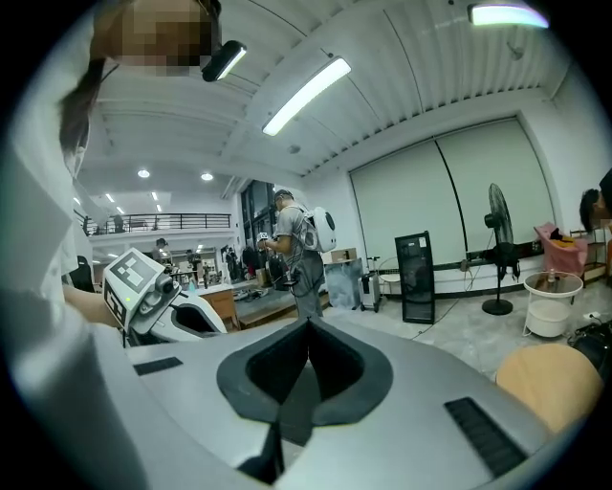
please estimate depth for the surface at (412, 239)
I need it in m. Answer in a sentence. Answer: The estimated depth of the surface at (412, 239) from the camera is 1.428 m.
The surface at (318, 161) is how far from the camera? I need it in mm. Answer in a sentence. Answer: From the lens, the surface at (318, 161) is about 2910 mm away.
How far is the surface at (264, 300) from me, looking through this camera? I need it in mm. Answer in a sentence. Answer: From the lens, the surface at (264, 300) is about 2682 mm away.
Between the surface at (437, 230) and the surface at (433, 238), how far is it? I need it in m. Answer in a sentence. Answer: A string stretched from the surface at (433, 238) to the surface at (437, 230) would measure 0.158 m.
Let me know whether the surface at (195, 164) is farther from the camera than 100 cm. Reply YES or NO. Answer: YES
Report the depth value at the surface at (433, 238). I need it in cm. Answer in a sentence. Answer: Relative to the camera, the surface at (433, 238) sits at a depth of 198.2 cm.
